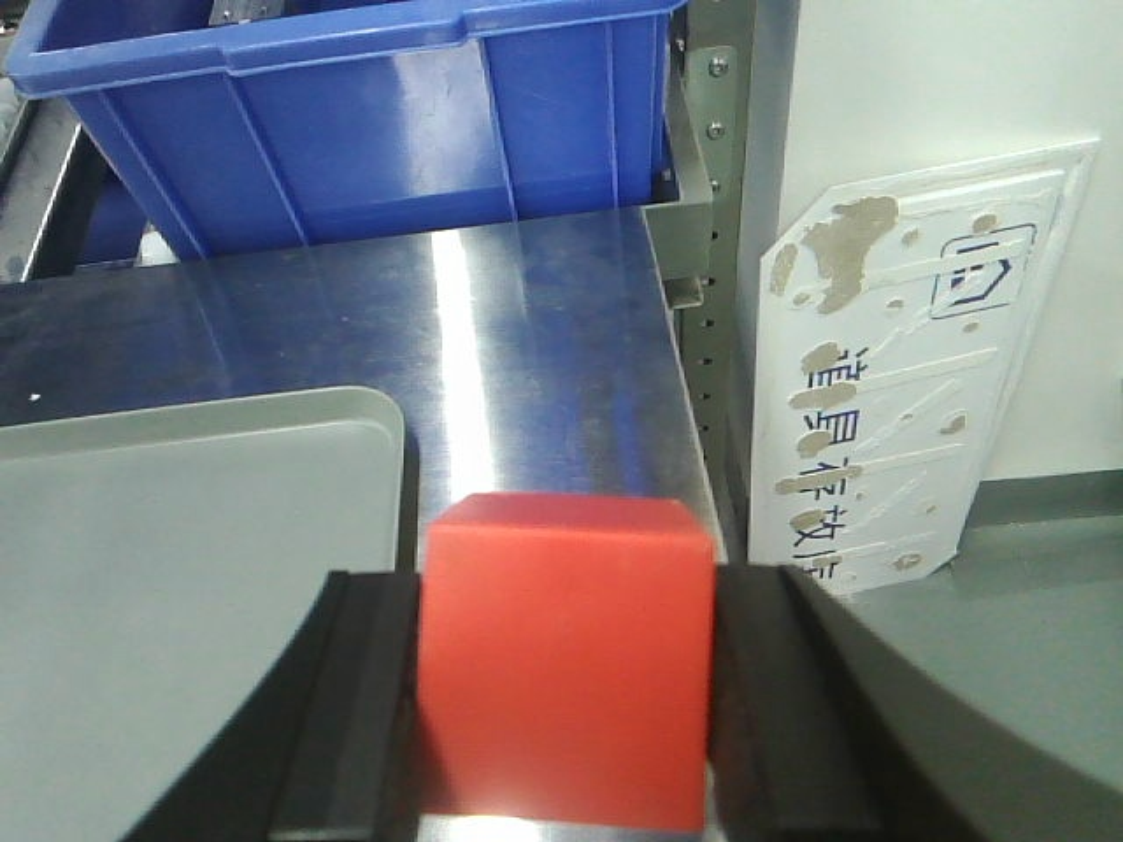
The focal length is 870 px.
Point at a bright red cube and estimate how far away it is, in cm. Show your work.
Position in the image: (565, 660)
Edges: (418, 652), (710, 666)
Apparent span = √((710 − 418)² + (666 − 652)²) = 292 px
Actual span ≈ 3.2 cm
Depth = focal length × actual span / apparent span = 870 × 3.2 / 292 = 9.5 cm
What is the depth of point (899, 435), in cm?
98.3
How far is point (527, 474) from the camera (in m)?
0.398
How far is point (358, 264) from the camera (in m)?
0.519
